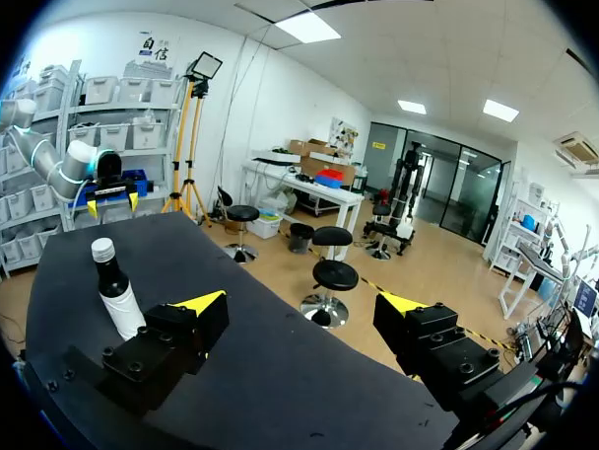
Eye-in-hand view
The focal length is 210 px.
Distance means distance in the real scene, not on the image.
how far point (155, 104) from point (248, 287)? 1.8 meters.
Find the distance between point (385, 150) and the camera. 5.0 meters.
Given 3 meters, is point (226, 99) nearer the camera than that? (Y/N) Y.
